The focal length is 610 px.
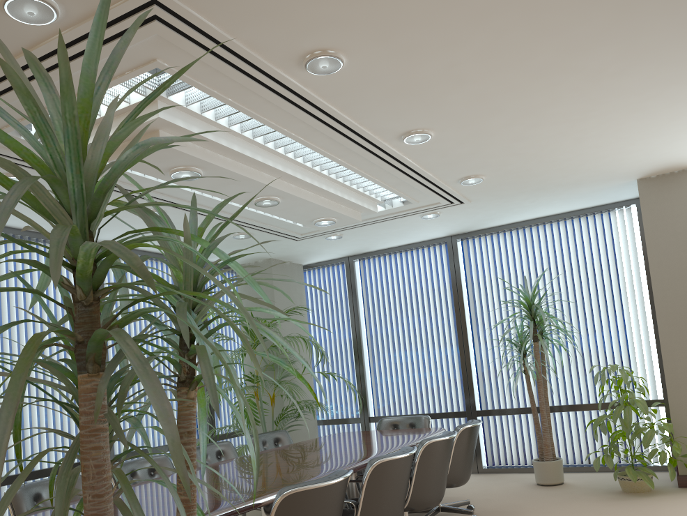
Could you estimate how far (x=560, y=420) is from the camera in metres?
7.16

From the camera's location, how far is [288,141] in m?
4.52

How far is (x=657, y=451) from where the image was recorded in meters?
5.50

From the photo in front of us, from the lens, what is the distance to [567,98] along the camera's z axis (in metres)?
4.18

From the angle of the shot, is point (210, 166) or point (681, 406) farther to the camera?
point (681, 406)

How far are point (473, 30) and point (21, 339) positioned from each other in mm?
4850

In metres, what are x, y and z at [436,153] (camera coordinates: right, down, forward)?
(0.73, -0.82, 4.95)

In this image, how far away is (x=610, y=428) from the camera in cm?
613

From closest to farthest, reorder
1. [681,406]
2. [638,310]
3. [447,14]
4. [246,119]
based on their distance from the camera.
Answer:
[447,14] < [246,119] < [681,406] < [638,310]

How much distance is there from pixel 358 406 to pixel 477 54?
5.95 metres

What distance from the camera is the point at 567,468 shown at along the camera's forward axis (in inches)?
274

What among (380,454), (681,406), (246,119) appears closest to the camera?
(246,119)

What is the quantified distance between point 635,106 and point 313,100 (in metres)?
2.31

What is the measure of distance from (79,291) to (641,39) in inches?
137

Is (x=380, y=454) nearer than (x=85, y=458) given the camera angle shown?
No

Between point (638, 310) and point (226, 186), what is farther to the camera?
point (638, 310)

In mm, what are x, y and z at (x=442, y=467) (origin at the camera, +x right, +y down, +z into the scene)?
(737, 1560, 4455)

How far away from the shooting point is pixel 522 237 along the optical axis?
768cm

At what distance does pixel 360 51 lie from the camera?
334cm

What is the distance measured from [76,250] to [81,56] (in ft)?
7.97

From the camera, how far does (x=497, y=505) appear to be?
5.69 meters

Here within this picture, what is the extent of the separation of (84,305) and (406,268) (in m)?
7.43

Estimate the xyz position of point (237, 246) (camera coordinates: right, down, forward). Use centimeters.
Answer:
(-127, -13, 746)
